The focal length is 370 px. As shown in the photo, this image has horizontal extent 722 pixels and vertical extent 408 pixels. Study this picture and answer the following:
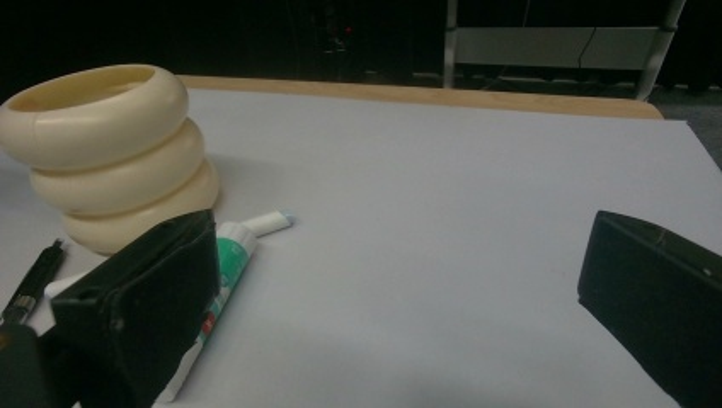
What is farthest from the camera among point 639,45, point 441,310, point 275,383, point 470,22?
point 470,22

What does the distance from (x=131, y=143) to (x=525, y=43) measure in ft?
5.308

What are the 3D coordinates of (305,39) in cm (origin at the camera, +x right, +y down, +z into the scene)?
(-23.2, -69.5, 156.2)

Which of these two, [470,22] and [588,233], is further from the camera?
[470,22]

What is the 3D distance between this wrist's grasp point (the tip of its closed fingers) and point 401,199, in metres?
0.155

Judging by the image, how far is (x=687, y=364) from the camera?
64mm

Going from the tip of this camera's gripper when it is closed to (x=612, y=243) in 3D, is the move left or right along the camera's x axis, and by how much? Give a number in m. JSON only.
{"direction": "right", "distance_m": 0.045}

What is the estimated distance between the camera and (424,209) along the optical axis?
0.255m

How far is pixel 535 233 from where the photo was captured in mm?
227

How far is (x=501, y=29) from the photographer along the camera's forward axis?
1482mm

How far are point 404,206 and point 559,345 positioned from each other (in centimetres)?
12.6

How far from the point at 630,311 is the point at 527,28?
1643 mm

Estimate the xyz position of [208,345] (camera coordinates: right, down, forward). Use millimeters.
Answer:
(-76, 71, 185)

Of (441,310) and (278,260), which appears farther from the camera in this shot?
(278,260)

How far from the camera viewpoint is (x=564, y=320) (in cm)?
17.9

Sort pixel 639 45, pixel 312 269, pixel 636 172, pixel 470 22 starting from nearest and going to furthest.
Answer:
pixel 312 269
pixel 636 172
pixel 639 45
pixel 470 22

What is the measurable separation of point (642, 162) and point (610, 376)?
0.628ft

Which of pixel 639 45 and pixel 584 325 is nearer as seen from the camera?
pixel 584 325

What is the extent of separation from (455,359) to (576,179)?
17.3 centimetres

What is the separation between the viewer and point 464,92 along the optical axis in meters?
0.464

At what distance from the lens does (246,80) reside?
1.889 ft

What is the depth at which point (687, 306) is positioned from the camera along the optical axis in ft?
0.209

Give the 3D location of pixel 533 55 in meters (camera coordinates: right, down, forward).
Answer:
(0.702, -0.603, 1.491)

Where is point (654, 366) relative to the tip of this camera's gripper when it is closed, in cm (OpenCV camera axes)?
(4.8, 2.5, -4.2)

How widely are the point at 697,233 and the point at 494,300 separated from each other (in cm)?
13.4

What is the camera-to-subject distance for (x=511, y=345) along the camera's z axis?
0.561 ft

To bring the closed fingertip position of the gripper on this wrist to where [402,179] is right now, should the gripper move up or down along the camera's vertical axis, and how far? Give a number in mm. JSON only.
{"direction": "up", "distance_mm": 25}
